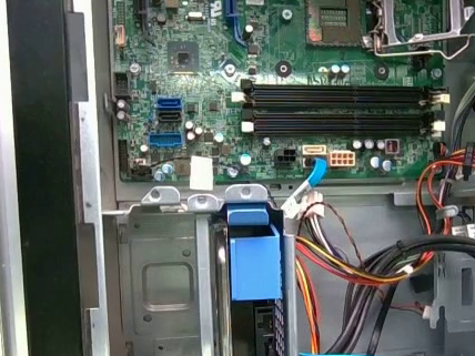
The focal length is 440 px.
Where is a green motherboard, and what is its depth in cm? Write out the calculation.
Location: (216, 39)
Opposite edges: (113, 72), (442, 72)
Apparent size = 442 - 113 = 329 px
Physical size: about 24.8 cm
Depth = focal length * physical size / apparent size = 440 * 24.8 / 329 = 33.2 cm
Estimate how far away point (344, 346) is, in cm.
29.0
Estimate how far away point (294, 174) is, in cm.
33.3
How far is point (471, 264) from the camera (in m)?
0.312
